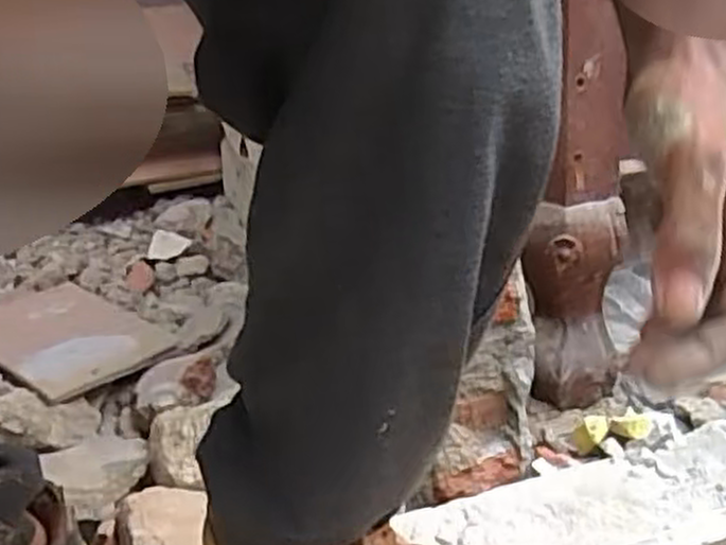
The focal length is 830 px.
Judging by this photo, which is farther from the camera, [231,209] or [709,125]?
[231,209]

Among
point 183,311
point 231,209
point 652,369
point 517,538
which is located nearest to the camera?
point 652,369

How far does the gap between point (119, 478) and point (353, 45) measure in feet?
1.98

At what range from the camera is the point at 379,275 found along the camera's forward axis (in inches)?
13.59

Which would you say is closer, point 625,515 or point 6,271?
point 625,515

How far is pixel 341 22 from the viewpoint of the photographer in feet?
0.99

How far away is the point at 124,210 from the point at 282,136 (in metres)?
1.10

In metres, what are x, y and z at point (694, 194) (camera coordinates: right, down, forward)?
(0.119, -0.028, 0.297)

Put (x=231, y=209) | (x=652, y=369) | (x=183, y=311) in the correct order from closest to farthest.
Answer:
1. (x=652, y=369)
2. (x=183, y=311)
3. (x=231, y=209)

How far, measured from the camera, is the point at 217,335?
39.82 inches

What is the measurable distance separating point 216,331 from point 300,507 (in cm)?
59.3

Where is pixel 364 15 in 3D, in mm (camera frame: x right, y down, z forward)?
(0, -91, 296)

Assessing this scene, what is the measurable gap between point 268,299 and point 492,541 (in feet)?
1.10

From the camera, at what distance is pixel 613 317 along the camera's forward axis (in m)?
1.18

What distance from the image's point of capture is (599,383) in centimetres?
111.0

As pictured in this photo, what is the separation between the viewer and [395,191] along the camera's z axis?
0.32 m

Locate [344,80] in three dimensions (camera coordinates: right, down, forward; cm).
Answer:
(-0.7, -7.1, 31.0)

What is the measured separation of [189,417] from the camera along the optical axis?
0.84m

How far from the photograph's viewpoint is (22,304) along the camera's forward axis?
1073 mm

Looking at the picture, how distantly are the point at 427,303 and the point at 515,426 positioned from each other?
0.61 meters

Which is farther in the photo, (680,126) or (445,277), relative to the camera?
(445,277)

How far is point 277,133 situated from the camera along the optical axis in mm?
364

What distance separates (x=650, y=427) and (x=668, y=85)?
79.2cm
